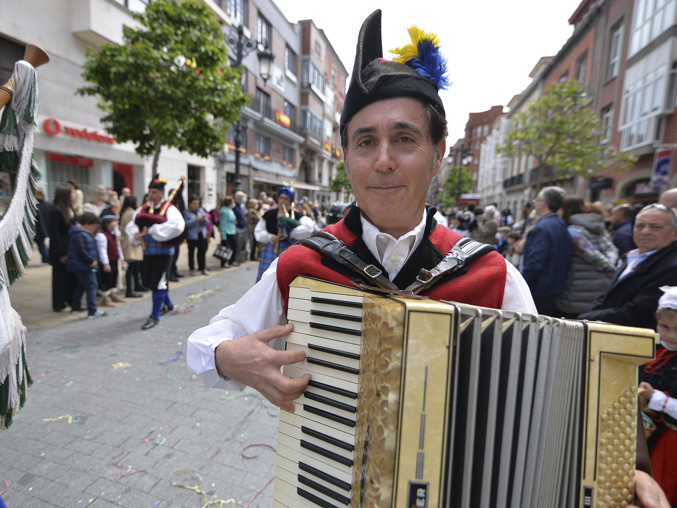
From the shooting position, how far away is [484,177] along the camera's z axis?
161 ft

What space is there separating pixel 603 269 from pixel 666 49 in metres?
14.5

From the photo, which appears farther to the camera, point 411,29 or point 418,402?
point 411,29

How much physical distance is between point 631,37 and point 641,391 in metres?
19.3

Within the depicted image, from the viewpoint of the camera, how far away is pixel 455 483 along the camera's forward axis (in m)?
0.86

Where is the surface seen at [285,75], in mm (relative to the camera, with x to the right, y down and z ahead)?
(-3901, -13129, 26318)

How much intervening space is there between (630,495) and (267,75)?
1042 cm

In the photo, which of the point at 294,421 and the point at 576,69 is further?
the point at 576,69

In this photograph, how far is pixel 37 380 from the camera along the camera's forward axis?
3387mm

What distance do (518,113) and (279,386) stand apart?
16.8 metres

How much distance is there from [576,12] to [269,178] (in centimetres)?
2221

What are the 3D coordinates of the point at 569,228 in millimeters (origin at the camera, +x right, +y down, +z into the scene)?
(2431, -273, 3826)

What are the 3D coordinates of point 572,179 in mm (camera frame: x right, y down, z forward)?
(13000, -4137, 20200)

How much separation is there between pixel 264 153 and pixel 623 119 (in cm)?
1949

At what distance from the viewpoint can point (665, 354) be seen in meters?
2.10

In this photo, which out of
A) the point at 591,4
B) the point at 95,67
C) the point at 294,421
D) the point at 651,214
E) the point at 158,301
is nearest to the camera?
the point at 294,421

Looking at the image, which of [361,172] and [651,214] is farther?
[651,214]

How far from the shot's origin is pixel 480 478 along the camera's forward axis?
0.88 meters

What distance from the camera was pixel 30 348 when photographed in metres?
4.05

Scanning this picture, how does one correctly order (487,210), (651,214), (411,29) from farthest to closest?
(487,210)
(651,214)
(411,29)

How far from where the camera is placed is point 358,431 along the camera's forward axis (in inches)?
38.8

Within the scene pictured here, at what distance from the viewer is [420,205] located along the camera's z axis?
1.36 meters

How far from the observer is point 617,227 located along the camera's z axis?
5.05m
